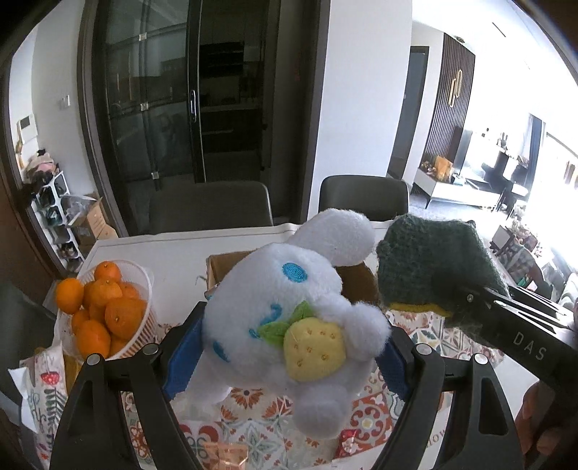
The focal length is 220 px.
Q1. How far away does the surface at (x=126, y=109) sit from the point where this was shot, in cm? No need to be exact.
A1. 95 cm or so.

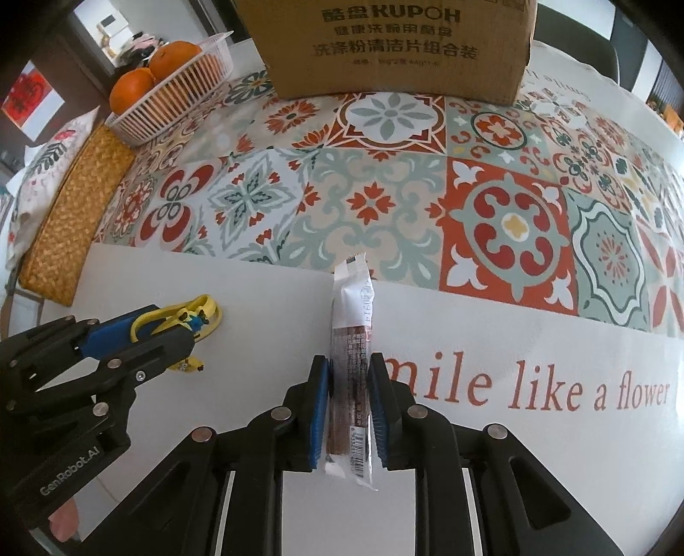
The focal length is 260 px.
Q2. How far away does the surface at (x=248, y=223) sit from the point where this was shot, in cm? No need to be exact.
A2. 17 cm or so.

